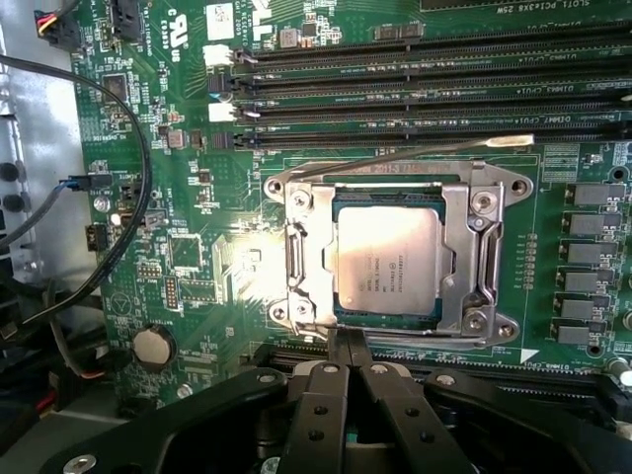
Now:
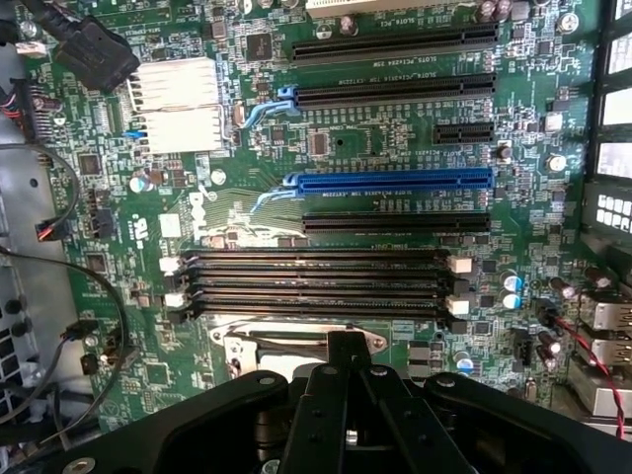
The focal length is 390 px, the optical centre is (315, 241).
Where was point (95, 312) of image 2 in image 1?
[108, 163]
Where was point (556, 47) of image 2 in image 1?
out of view
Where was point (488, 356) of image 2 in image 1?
out of view
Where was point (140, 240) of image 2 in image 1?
[177, 49]
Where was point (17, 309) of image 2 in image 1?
[12, 177]
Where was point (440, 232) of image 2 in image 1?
out of view
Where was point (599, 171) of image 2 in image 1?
out of view
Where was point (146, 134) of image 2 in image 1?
out of view
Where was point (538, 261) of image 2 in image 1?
out of view
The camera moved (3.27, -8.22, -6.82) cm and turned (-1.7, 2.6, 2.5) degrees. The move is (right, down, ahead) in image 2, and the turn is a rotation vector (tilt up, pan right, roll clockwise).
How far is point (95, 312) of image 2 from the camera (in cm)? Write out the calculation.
Same point in image 1: (108, 163)
Lens distortion: small
Corrected for the turn = (108, 163) rotated by (1.7, -2.6, -2.5) degrees = (80, 159)
Disparity in y = 159 − 312 = -153 px
Pixels from centre = 159 − 241 = -82 px
Depth = (focal length × move down − pixels from centre × move ahead) / disparity = (390 × (-8.22) − (-82) × (-6.82)) / (-153) = (-3205.8 − 559.24) / (-153) = -3765.04 / (-153) = 24.6 cm
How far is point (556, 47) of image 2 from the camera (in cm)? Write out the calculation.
Same point in image 1: out of view, so can't triangulate
Depth by eye ≈ 16.6 cm
